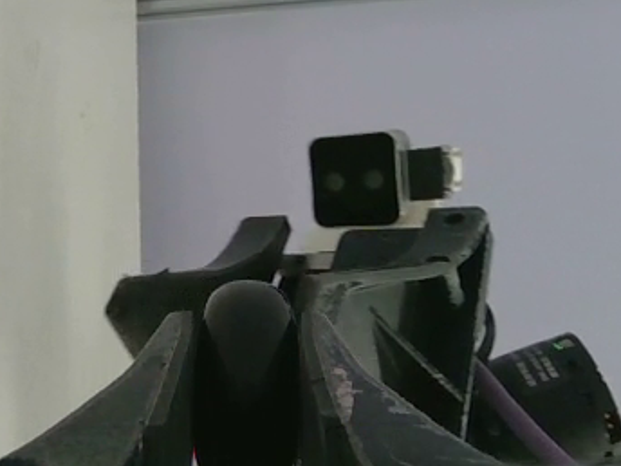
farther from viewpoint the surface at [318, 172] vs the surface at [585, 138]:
The surface at [585, 138]
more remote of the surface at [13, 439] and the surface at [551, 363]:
The surface at [13, 439]
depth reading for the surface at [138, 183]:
0.727 meters
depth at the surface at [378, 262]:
0.250 meters
